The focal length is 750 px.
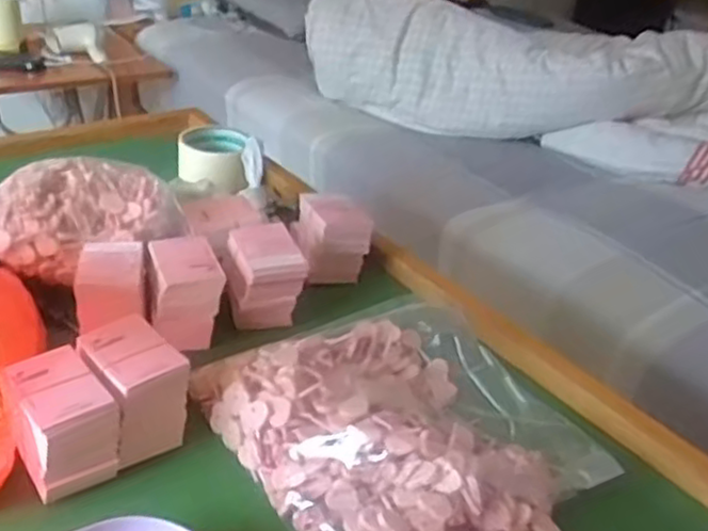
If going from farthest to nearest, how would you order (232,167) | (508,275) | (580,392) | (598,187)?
(598,187) > (508,275) > (232,167) > (580,392)

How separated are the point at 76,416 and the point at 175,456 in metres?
0.086

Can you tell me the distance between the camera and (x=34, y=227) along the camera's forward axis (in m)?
0.566

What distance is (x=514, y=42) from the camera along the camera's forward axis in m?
1.454

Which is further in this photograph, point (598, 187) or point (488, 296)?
point (598, 187)

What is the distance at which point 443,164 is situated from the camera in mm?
1345

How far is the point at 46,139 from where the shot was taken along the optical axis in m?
0.858

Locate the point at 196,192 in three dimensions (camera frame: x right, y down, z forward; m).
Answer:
(-0.156, -0.072, 0.726)

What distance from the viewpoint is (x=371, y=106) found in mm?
1512

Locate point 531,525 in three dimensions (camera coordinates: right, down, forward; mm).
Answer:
(103, 153, 455)

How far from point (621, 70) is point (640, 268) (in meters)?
0.426

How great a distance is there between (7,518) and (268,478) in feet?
0.523

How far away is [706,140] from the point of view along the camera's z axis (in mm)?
1359

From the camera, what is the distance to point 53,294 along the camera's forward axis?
0.602m

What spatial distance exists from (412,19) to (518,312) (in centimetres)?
62.3

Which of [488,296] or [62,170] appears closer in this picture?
[62,170]

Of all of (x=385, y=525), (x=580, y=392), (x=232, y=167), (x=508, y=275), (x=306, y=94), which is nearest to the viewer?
(x=385, y=525)

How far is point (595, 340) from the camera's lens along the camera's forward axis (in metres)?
1.105

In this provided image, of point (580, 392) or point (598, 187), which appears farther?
point (598, 187)

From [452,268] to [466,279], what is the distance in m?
0.030

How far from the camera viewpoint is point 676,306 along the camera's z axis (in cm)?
106.1

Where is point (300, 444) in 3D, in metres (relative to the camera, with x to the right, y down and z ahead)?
(-0.034, 0.111, 0.463)

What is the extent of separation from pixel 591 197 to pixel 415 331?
0.956 m
